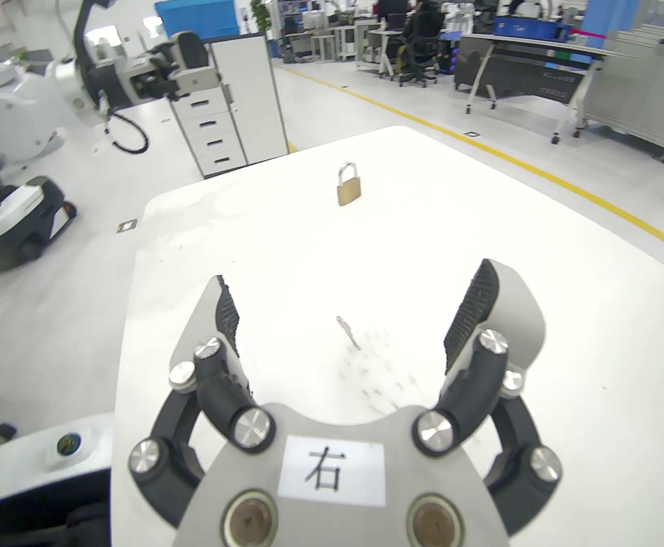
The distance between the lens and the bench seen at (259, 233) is 0.37 m.
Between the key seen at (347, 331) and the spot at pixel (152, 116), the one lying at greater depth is the spot at pixel (152, 116).
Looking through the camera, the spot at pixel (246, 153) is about 2.03 m away.
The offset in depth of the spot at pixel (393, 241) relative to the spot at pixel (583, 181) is -1.38 m.
